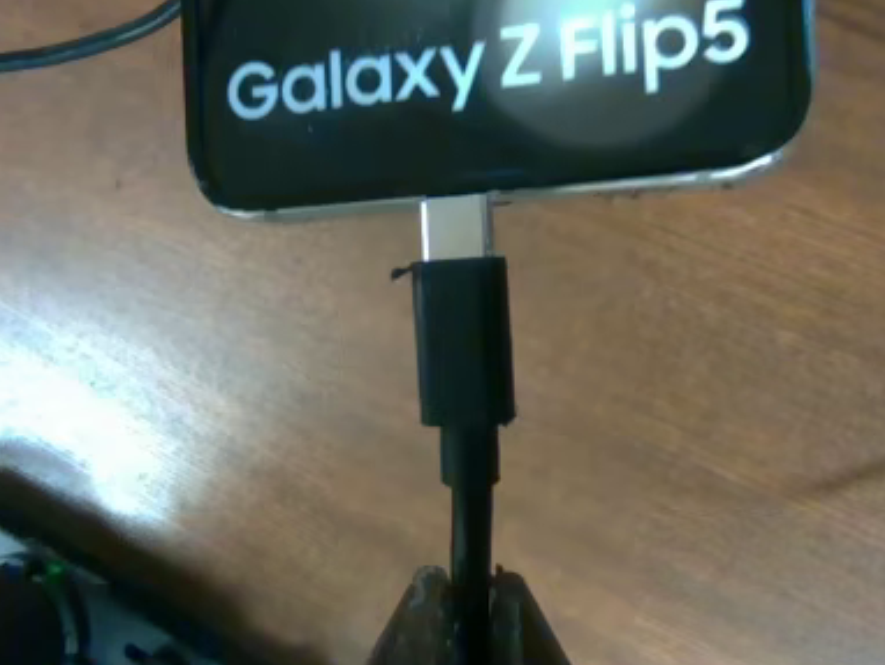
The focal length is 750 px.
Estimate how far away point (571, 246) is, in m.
0.309
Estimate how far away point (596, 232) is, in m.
0.307
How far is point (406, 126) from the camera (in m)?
0.083
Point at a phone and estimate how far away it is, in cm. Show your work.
Position in the image: (524, 56)
Opposite edges: (186, 67), (812, 67)
Apparent size = 812 − 186 = 626 px
Real size ≈ 6.9 cm
Distance from the camera = focal length × real size / apparent size = 750 × 6.9 / 626 = 8.3 cm
